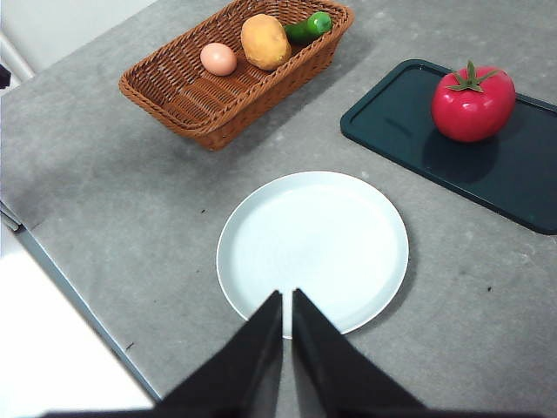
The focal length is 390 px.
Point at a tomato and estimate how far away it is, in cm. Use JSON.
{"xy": [473, 103], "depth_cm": 38.9}
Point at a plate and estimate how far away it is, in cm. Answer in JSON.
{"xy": [312, 249], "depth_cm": 39.4}
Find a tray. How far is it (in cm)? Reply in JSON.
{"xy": [400, 122], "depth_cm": 47.3}
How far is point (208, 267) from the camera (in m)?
0.408
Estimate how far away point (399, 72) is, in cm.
51.9
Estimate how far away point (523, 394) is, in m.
0.294
